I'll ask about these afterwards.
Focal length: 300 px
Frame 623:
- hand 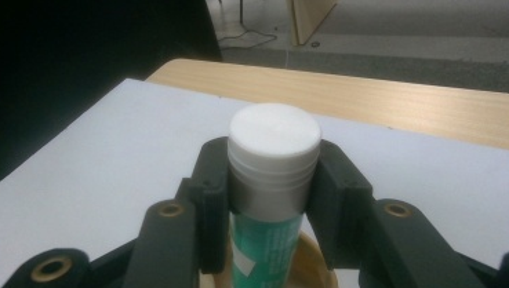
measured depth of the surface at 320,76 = 39.7cm.
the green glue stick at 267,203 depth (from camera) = 8.6cm.
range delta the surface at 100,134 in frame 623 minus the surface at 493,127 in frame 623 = 10.2cm.
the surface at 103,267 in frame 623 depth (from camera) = 6.3cm.
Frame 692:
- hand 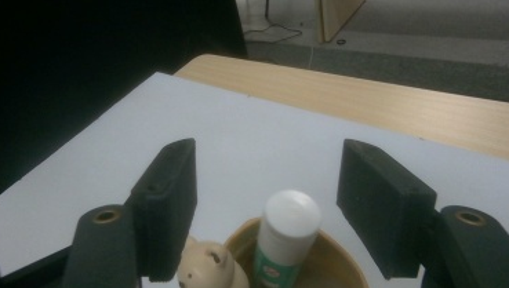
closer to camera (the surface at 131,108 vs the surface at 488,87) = The surface at 131,108.
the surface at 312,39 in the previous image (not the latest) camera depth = 175.5cm.
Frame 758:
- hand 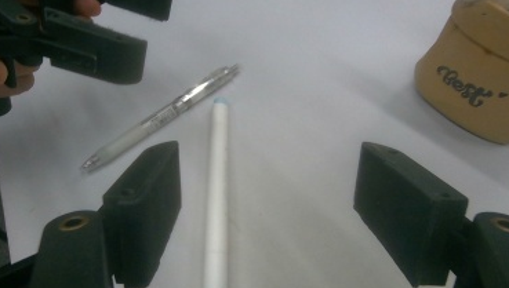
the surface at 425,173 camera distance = 8.0cm.
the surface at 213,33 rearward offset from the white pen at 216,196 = 11.6cm.
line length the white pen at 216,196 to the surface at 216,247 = 3.2cm.
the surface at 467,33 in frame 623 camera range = 146.1cm.
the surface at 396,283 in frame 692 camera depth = 20.1cm.
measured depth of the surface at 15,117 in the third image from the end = 73.0cm.
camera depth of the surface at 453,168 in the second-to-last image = 25.0cm.
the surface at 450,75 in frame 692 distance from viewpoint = 130.9cm.
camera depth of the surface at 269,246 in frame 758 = 17.1cm.
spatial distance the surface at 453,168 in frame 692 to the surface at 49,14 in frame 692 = 92.0cm.
